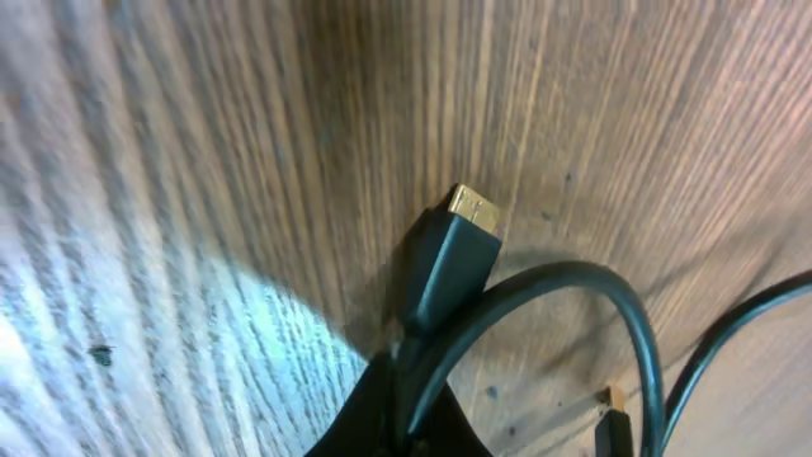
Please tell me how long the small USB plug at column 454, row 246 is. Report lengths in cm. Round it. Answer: ~3 centimetres.
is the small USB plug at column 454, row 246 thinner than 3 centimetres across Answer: Yes.
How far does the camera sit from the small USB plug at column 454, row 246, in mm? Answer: ~76 millimetres.
